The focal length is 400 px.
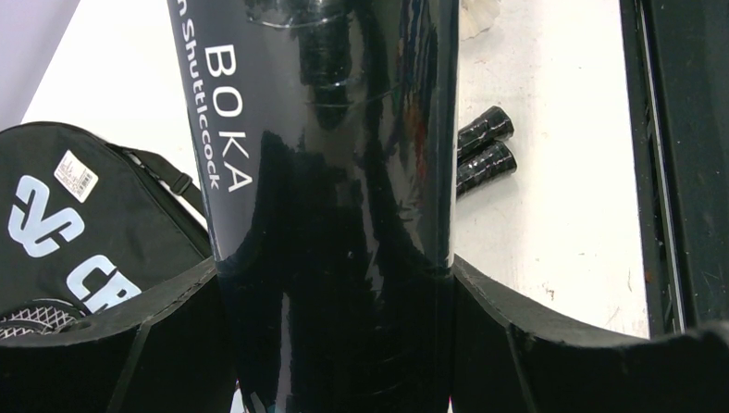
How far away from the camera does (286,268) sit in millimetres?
97

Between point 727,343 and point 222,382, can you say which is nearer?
point 727,343

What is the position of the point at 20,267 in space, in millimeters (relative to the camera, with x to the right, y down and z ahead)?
(-373, 66, 421)

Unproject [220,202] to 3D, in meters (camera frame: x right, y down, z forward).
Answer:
(-0.035, -0.001, 0.098)

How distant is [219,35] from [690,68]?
1.376 ft

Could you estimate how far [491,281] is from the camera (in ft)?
0.343

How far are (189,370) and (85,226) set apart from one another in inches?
16.23

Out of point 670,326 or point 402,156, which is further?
point 670,326

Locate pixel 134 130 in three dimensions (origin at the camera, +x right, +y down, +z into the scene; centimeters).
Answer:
(-27.1, -9.0, 46.3)

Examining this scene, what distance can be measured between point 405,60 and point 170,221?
0.371 m

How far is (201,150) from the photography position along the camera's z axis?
0.096 m

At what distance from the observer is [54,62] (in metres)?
0.542

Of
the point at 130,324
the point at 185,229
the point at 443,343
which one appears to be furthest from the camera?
the point at 185,229

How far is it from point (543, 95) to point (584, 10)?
0.348 ft

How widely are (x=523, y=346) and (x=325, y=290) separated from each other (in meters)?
0.046

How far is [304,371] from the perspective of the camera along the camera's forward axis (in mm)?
103

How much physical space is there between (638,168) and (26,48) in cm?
73.8

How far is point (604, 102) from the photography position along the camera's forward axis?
35.4 cm

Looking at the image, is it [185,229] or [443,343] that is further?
[185,229]

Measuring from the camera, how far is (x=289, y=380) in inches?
4.13

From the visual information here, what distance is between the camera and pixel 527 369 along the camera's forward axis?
70mm

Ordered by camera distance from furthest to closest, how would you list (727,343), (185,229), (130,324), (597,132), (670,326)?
(185,229) > (597,132) > (670,326) > (130,324) > (727,343)

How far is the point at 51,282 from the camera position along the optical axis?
40.5 centimetres
